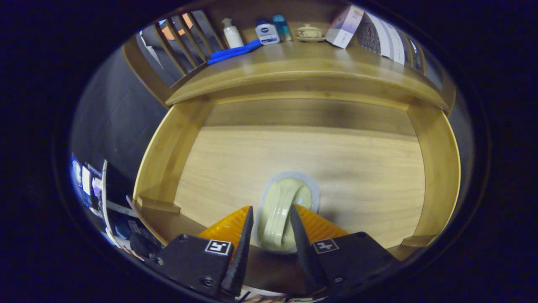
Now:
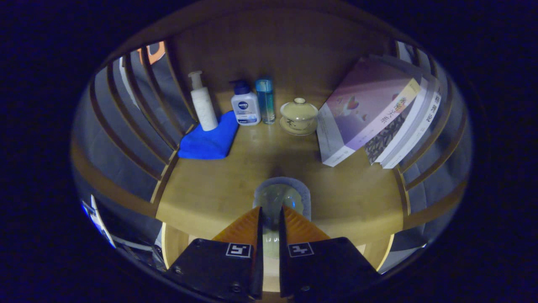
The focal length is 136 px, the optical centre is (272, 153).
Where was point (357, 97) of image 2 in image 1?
[340, 16]
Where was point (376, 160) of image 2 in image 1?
[382, 53]
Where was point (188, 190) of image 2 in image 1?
[211, 71]
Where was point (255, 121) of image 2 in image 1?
[276, 40]
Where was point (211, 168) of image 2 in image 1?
[236, 58]
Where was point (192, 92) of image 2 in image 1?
[224, 29]
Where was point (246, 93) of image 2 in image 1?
[266, 23]
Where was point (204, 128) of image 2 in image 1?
[232, 47]
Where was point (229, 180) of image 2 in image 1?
[252, 56]
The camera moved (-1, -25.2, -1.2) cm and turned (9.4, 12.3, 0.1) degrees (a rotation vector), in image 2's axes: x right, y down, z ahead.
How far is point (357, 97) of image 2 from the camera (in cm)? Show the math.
Match in image 1: (340, 16)
Lens distortion: too large to triangulate
Depth ≈ 18.1 cm
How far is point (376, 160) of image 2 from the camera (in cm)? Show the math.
Match in image 1: (382, 53)
Lens distortion: too large to triangulate
Depth ≈ 22.4 cm
